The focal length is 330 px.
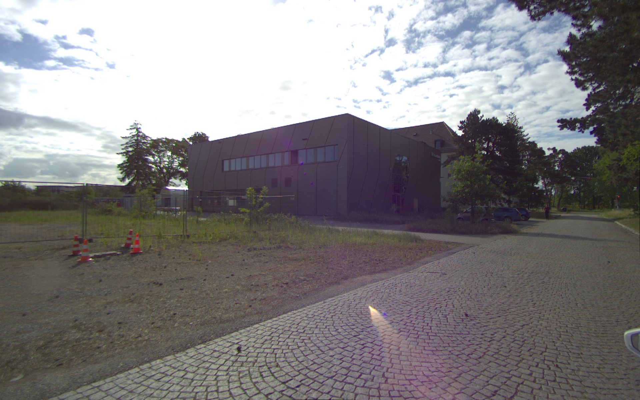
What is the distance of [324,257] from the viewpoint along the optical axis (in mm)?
8946

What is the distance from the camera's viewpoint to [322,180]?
34327 mm

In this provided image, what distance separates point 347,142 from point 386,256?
2472cm

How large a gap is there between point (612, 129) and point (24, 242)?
23453mm

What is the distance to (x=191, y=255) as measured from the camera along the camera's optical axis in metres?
8.72

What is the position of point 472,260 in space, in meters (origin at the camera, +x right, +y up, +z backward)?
(3.94, -1.45, -8.61)

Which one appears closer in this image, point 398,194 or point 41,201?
point 398,194

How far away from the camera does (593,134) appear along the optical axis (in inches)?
1295

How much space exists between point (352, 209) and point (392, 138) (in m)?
16.6

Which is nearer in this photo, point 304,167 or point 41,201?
point 304,167

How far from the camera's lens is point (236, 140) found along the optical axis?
4340cm

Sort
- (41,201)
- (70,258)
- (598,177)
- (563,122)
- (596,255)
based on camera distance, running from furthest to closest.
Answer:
(41,201) → (598,177) → (563,122) → (596,255) → (70,258)

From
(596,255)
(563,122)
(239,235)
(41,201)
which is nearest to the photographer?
(596,255)

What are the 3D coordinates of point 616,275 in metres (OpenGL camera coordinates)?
(6.34, -1.50, -7.07)

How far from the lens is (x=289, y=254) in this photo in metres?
9.05

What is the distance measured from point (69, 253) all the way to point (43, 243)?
91.2 inches

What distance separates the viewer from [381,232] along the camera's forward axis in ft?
50.3

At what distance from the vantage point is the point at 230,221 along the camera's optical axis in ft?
66.5

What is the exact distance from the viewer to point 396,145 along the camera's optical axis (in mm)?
41746

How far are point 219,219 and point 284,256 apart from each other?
13.4 meters

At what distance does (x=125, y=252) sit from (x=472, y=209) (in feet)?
68.2

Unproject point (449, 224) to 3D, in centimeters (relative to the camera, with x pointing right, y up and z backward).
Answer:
(737, -122, -1899)

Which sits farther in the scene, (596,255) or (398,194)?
(398,194)
